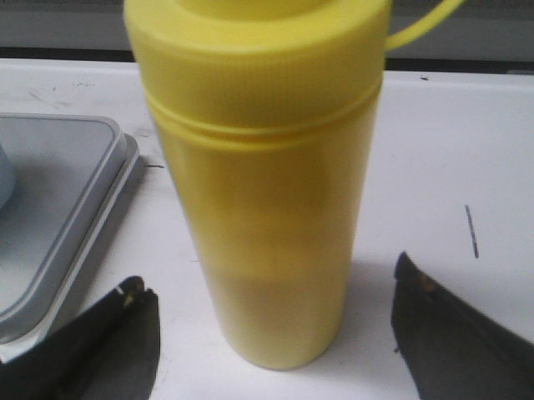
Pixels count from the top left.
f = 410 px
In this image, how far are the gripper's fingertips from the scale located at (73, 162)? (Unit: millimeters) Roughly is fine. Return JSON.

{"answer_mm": 179}

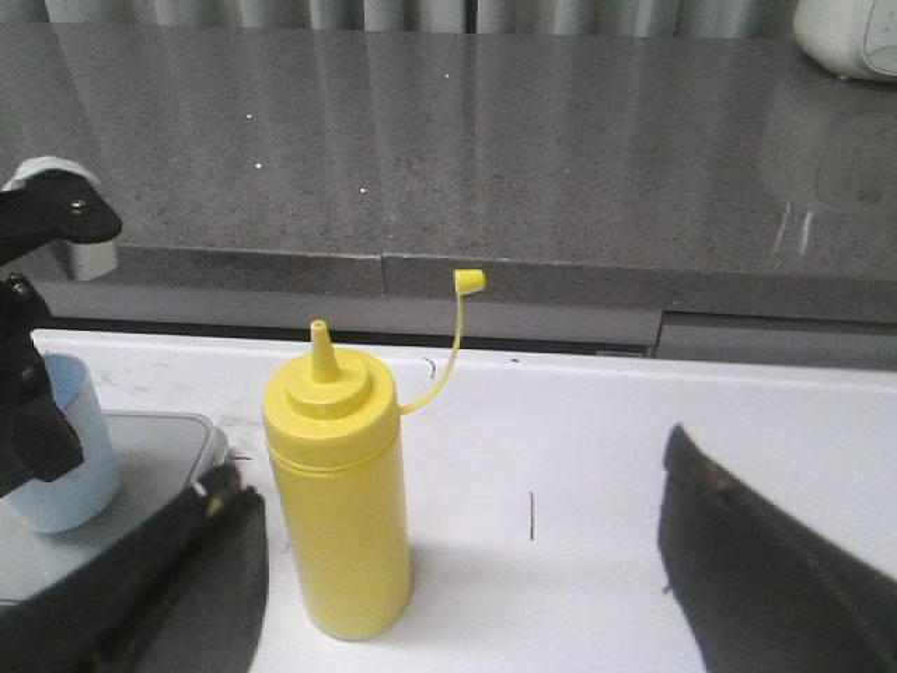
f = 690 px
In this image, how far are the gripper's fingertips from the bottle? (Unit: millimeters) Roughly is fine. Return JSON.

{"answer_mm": 181}

